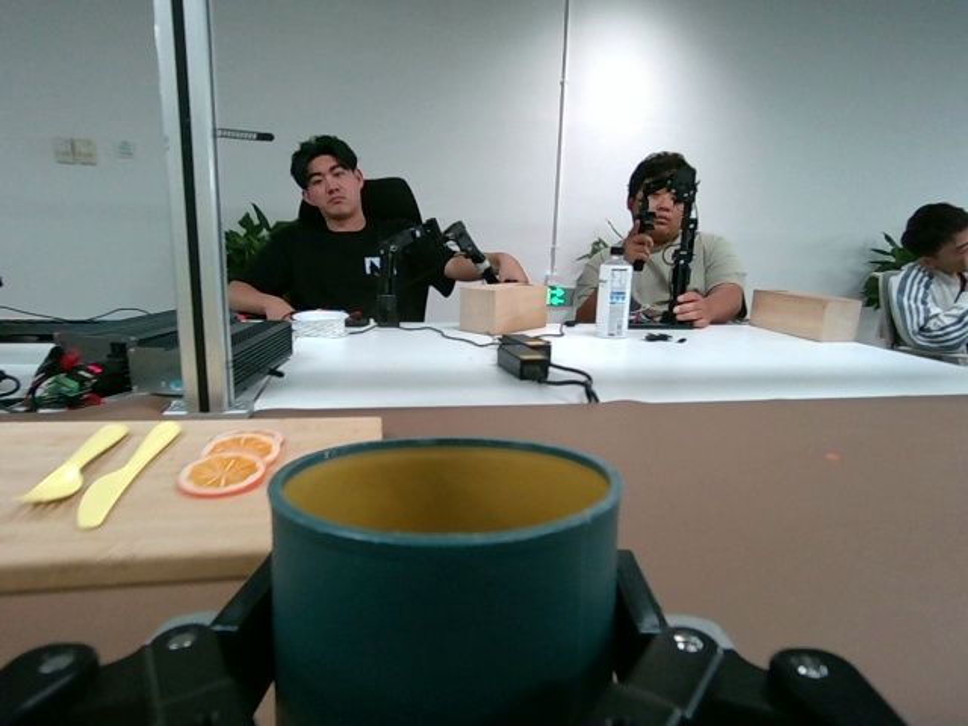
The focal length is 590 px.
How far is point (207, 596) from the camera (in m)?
0.303
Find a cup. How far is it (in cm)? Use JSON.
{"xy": [446, 592], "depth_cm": 9.4}
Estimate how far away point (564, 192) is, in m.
3.589
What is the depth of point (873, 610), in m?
0.314
